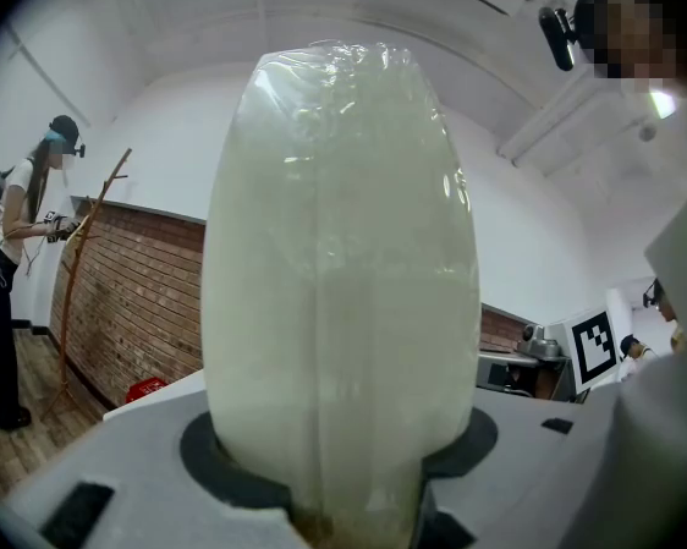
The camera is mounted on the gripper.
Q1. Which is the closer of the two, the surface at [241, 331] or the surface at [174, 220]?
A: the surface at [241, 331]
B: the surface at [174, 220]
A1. A

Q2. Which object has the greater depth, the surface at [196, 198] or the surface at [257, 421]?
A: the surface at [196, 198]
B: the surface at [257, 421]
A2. A

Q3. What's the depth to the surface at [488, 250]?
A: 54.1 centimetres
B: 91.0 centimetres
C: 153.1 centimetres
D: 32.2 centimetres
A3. B

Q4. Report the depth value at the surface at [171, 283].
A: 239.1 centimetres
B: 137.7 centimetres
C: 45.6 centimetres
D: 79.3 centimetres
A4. D

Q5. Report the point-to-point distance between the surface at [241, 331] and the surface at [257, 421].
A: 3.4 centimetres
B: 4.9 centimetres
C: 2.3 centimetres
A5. A

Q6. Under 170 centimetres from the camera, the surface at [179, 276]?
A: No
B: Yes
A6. B

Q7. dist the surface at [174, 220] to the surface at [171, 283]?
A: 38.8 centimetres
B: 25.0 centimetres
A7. A

